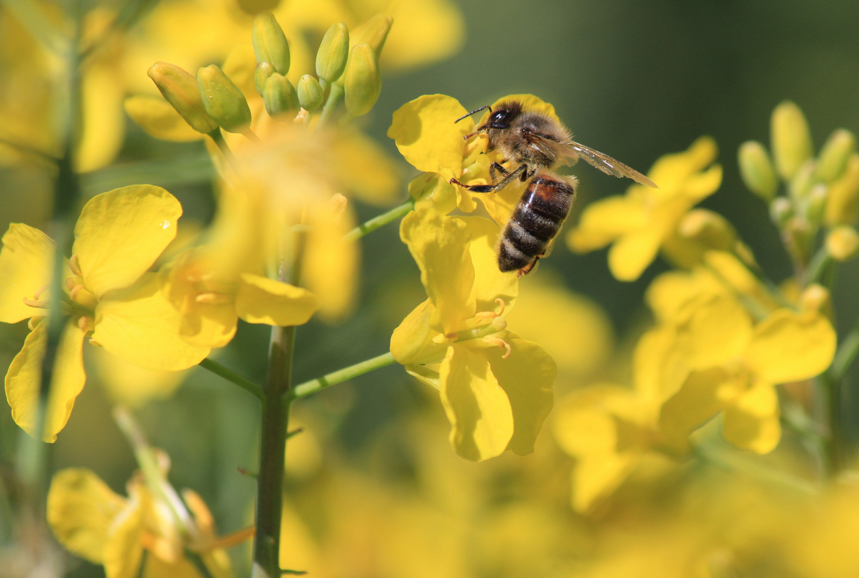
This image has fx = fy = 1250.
The yellow petal located at (442, 265) appears at a camera distance of 9.0 cm.
The distance from the camera to the cluster of green buds located at (272, 82) is 9.1 cm.
Weighing pixel (574, 410) against pixel (79, 485) for camera distance, the nearer is pixel (79, 485).
The distance from the camera to pixel (118, 288) is 8.9 cm.
